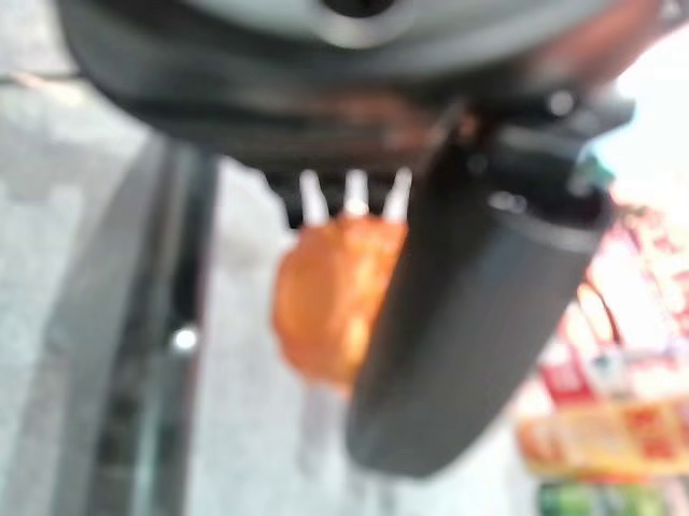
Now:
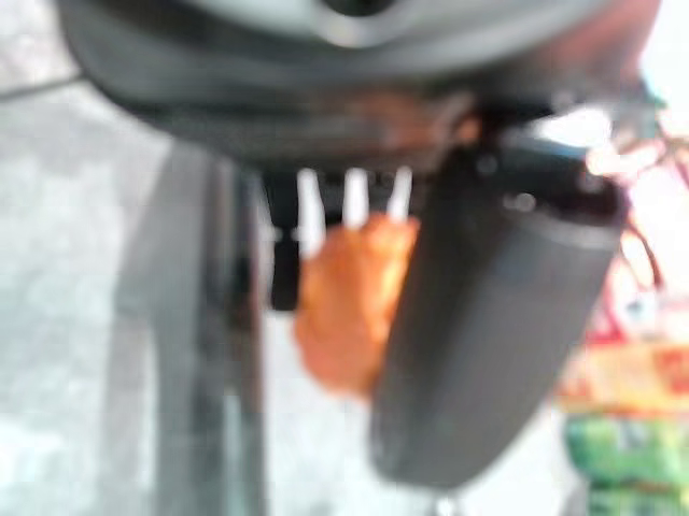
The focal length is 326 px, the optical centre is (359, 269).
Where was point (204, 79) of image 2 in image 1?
on the gripper
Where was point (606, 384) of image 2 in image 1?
[579, 445]
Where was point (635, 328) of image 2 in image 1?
[603, 384]
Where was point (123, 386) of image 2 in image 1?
[36, 434]
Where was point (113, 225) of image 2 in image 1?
[57, 250]
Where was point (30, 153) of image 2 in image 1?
out of view
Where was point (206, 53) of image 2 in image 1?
on the gripper
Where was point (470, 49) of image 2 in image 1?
on the gripper
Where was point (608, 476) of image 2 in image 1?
out of view
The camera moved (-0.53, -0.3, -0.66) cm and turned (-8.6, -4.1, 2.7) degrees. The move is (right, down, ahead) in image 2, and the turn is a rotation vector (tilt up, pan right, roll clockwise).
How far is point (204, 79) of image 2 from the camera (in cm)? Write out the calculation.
Match in image 1: it moves with the camera, so can't triangulate
Depth by eye ≈ 4.2 cm
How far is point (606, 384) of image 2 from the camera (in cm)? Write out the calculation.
Match in image 1: (579, 445)
Lens distortion: small
With the camera's turn undone = (579, 445) rotated by (8.6, 4.1, -2.7) degrees = (606, 383)
Disparity in y = 383 − 384 = -1 px, too small to triangulate
Depth by eye ≈ 32.6 cm
